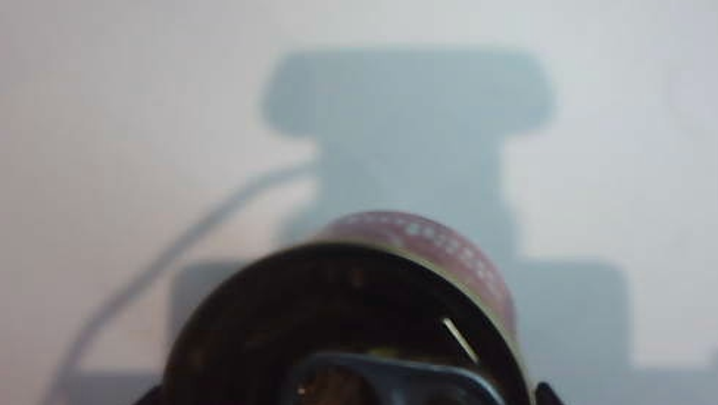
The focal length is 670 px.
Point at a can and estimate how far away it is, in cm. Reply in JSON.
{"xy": [386, 286], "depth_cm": 9.6}
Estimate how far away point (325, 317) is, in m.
0.097
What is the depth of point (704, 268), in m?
0.198
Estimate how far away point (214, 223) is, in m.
0.197
